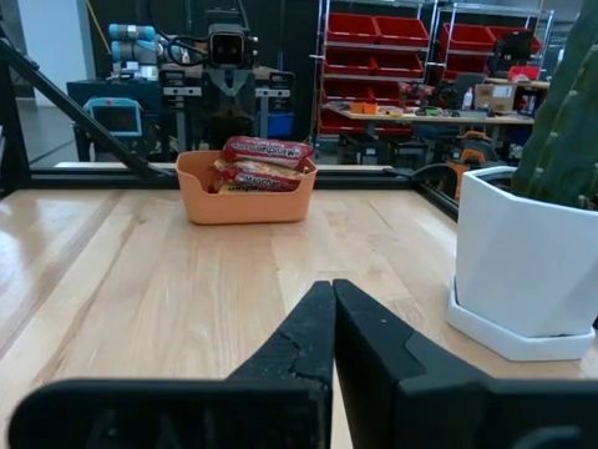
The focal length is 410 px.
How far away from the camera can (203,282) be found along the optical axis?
43.9cm

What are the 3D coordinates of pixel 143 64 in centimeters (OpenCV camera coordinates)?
(-102.2, -105.4, 262.2)

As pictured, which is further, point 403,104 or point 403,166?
point 403,104

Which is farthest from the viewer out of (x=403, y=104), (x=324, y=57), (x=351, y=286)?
(x=324, y=57)

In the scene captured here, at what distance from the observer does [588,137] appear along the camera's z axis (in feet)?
0.991

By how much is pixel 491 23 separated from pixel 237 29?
189.88 inches

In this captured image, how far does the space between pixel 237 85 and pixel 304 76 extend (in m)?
4.066

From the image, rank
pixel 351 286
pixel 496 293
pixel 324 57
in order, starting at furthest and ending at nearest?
pixel 324 57 → pixel 496 293 → pixel 351 286

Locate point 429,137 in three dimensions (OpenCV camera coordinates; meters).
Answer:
(1.004, -0.668, 3.138)

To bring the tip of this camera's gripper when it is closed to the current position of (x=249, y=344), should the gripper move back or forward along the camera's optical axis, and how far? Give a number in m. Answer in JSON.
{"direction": "forward", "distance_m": 0.238}

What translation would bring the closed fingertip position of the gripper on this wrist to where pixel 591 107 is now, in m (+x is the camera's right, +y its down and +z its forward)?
(0.204, -0.104, 0.186)

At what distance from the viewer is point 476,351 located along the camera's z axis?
1.173ft

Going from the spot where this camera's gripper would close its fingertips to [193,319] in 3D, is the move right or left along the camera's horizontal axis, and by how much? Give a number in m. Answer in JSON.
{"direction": "left", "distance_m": 0.107}

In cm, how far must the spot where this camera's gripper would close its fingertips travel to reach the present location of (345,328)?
2.5

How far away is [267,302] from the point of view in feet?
1.344

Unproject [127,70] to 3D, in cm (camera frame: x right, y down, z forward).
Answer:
(-112.9, -101.3, 261.9)

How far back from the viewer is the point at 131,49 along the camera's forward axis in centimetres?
256.8

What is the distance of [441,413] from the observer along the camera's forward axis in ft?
0.147

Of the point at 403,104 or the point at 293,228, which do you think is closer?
the point at 293,228

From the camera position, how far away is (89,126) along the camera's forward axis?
26.23 inches

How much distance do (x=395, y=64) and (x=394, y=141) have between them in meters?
1.386

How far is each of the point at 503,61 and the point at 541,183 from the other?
4.159 m

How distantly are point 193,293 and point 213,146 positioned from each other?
1.075ft

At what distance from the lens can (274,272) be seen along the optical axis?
1.535 ft

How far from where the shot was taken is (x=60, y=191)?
2.255 feet

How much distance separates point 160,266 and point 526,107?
396.8 centimetres

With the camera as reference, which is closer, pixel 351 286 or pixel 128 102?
pixel 351 286
